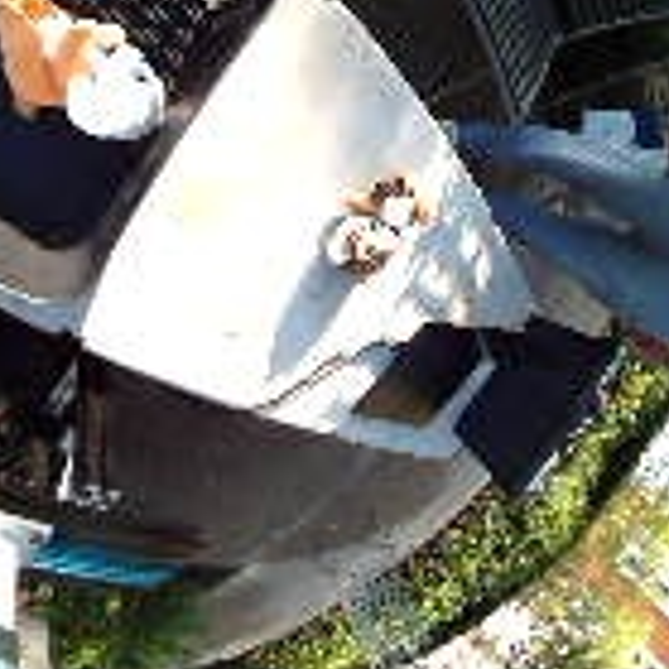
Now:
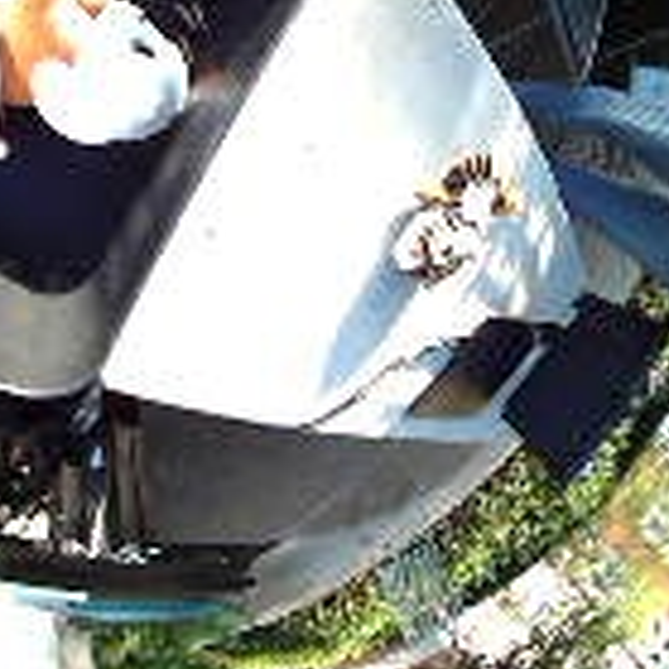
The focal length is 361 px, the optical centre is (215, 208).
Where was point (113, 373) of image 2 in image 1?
[88, 332]
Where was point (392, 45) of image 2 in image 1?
[326, 86]
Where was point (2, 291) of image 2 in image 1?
[18, 242]
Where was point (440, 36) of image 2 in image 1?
[368, 78]
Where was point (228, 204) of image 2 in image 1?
[192, 198]
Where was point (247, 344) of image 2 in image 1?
[204, 319]
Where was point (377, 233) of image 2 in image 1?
[313, 233]
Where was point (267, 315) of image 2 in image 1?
[220, 294]
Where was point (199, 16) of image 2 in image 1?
[180, 59]
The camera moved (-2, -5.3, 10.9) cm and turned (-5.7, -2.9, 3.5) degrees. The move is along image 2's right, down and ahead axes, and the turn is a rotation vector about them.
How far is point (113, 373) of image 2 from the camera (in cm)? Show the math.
In image 1: (88, 332)
Lens distortion: too large to triangulate
Depth by eye ~ 38.7 cm
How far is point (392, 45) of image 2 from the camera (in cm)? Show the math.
In image 1: (326, 86)
Lens distortion: too large to triangulate
Depth by eye ~ 33.2 cm
